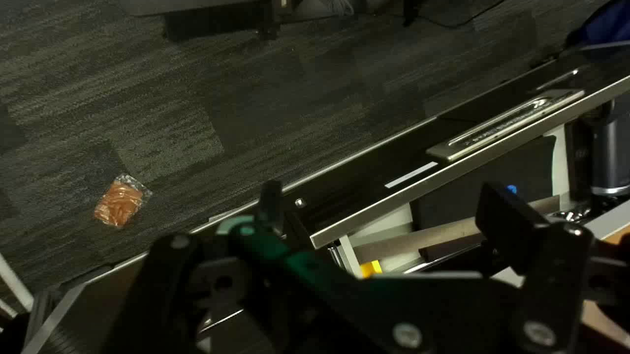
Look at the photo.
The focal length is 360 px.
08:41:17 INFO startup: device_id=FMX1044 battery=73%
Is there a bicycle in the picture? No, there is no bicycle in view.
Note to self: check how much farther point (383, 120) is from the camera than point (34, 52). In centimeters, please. 30.7
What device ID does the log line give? FMX1044
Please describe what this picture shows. A dim view past dark gripper parts shows an open drawer with assorted items inside and a small clear packet with orange-brown contents lying on a dark carpet.
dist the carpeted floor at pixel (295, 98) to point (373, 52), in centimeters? 31.2
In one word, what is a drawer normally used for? Storage
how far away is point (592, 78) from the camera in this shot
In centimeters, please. 51.1
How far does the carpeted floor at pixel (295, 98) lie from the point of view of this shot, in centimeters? 119.1
